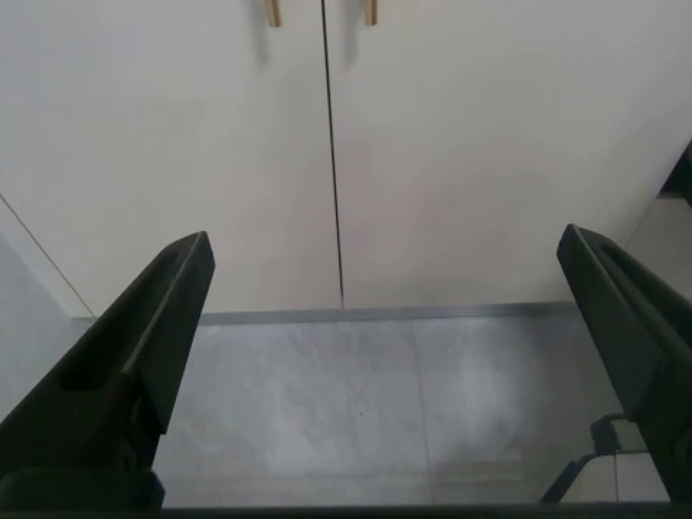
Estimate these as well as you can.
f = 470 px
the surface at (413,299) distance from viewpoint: 72.1 centimetres
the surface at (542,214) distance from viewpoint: 59.6 centimetres
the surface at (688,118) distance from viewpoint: 49.8 centimetres
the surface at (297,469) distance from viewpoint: 67.4 centimetres
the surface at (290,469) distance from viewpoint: 67.4 centimetres
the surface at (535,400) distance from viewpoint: 74.1 centimetres
